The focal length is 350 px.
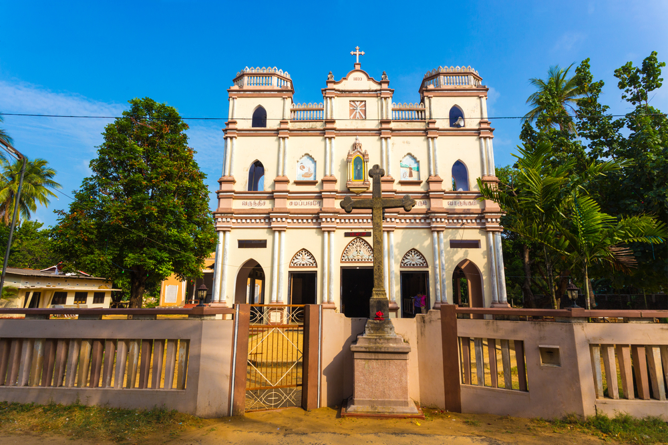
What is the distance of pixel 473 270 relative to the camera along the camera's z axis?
16.5 m

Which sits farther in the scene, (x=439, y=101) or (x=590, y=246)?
(x=439, y=101)

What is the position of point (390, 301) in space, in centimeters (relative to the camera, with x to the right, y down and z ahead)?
(233, 328, 1456)

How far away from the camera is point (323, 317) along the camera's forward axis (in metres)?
6.91

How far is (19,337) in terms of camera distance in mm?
6238

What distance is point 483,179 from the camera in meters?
15.5

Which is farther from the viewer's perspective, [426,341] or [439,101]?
[439,101]

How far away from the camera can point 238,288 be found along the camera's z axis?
1631 centimetres

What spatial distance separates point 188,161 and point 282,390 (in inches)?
439

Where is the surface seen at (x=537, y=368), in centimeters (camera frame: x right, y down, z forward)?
(333, 240, 578)

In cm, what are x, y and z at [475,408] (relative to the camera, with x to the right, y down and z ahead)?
(248, 327, 618)

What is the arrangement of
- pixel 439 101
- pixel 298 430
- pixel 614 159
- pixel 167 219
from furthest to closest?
pixel 439 101, pixel 167 219, pixel 614 159, pixel 298 430

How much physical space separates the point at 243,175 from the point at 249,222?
230 centimetres

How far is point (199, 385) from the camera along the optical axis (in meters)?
5.85

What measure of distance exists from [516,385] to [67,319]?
9.42 meters

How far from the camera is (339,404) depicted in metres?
6.67

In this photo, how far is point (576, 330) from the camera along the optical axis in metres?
5.65

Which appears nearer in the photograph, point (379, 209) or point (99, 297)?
point (379, 209)

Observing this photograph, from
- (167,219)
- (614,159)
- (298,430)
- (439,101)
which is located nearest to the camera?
(298,430)

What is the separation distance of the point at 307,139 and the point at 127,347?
12.3m

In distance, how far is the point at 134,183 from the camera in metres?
13.8

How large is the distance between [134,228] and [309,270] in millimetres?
7109

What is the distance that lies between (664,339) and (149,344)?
27.6 feet
